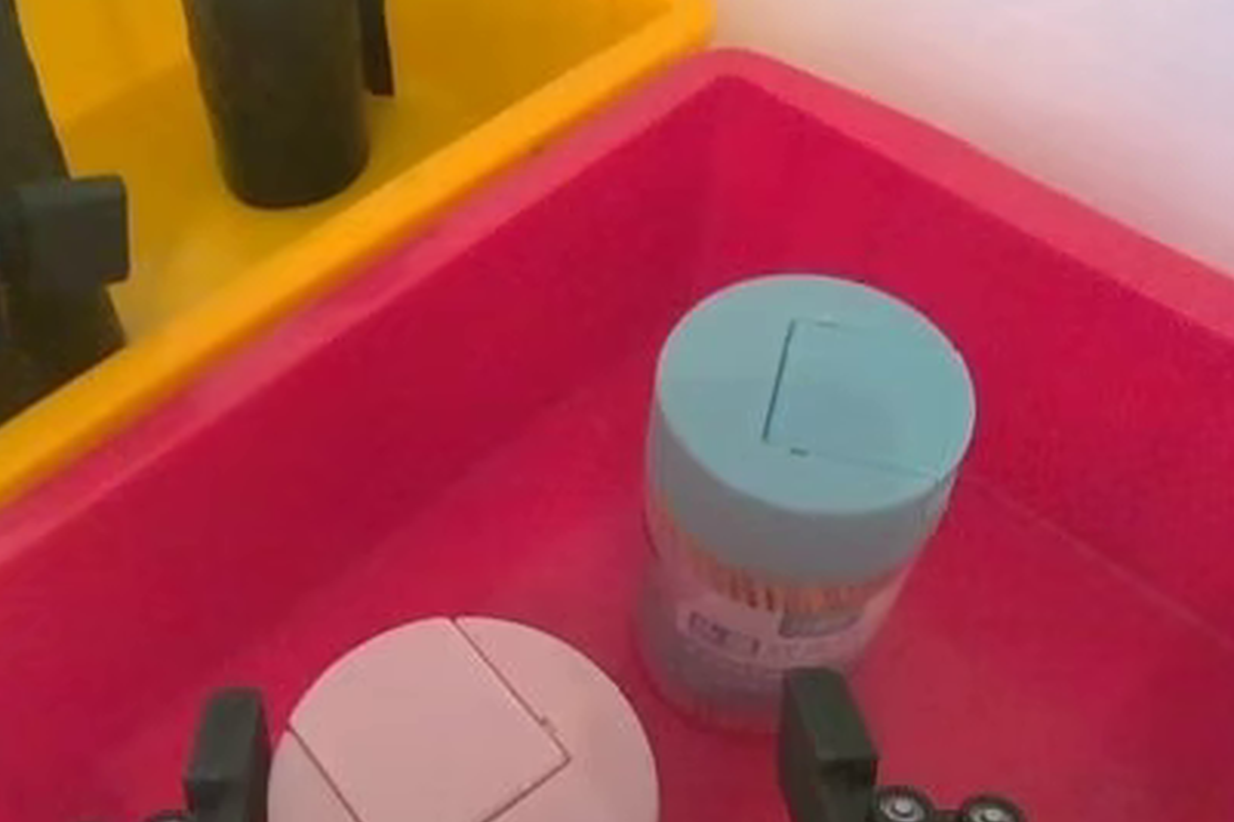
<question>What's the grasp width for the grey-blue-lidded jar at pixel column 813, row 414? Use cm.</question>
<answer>4.5</answer>
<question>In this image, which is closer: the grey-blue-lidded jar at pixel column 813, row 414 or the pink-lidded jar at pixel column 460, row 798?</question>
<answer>pink-lidded jar</answer>
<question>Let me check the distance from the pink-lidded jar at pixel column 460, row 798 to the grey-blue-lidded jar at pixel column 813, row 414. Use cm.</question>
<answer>7.9</answer>
